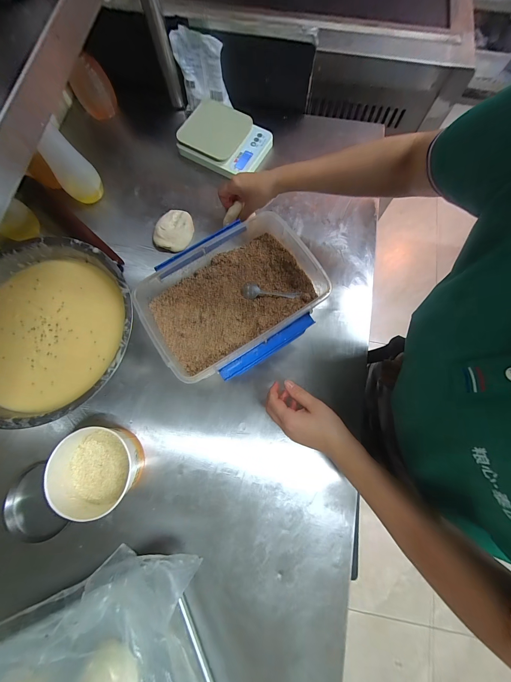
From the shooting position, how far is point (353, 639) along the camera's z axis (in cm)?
106.0

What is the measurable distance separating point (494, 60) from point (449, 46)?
1.29 m

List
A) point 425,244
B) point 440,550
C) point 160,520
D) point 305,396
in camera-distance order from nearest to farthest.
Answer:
point 440,550 → point 305,396 → point 160,520 → point 425,244

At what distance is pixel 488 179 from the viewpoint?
0.23m

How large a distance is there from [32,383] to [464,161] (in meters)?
0.66

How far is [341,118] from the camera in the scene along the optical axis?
2.110 ft

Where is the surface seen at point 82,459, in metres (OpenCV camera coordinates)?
(-0.292, 0.201, 0.433)

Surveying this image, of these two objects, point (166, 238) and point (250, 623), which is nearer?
point (250, 623)

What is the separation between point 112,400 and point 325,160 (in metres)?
0.56

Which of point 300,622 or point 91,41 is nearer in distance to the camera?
point 300,622

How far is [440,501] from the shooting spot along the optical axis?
11.99 inches

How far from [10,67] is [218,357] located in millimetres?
528

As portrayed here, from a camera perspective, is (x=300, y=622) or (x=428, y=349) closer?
(x=428, y=349)

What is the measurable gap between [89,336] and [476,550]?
0.59 meters

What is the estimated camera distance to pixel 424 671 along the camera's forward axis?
3.462 feet

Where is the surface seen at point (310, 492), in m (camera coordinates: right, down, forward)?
(0.095, 0.263, 0.445)

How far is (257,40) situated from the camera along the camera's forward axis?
1.775 ft

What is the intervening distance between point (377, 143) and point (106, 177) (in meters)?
0.58

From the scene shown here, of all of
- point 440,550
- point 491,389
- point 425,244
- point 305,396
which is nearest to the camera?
point 491,389

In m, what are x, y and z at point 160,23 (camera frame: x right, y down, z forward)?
(-0.193, -0.646, 0.520)

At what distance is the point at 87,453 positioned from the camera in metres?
0.43

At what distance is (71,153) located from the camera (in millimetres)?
516

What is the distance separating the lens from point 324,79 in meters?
0.63
